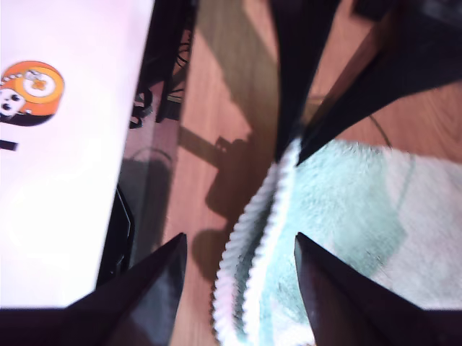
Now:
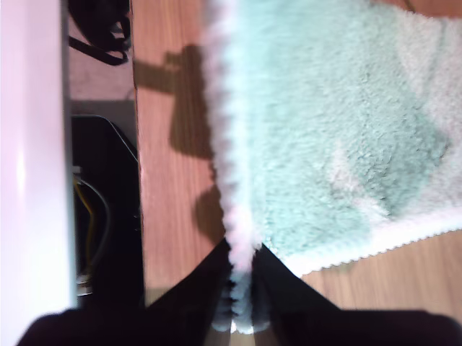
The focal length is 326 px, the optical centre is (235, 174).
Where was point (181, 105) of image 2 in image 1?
[220, 175]
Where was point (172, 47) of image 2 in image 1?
[223, 135]
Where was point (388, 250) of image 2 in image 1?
hidden
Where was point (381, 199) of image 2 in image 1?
hidden
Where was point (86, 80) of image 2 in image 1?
hidden
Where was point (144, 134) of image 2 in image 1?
[189, 191]
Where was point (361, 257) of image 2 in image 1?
hidden
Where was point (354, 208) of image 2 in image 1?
hidden
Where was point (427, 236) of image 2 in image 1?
hidden
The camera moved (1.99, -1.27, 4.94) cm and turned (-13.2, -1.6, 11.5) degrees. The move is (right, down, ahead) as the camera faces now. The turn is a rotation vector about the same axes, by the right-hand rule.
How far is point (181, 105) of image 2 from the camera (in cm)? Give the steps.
In image 1: (220, 175)
Lens distortion: small
Without the rotation = (220, 175) rotated by (13.2, 1.6, -11.5) degrees = (222, 101)
Shift in x = 222 - 181 = 41 px
Pixels from centre = 222 - 235 = -13 px
Depth = (focal length * move right - pixels from centre * move ahead) / shift = (326 * 1.99 - (-13) * 4.94) / 41 = (648.74 - (-64.22)) / 41 = 712.96 / 41 = 17.4 cm
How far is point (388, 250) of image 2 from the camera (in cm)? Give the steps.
In image 1: hidden, so can't triangulate
Depth ~ 19.1 cm
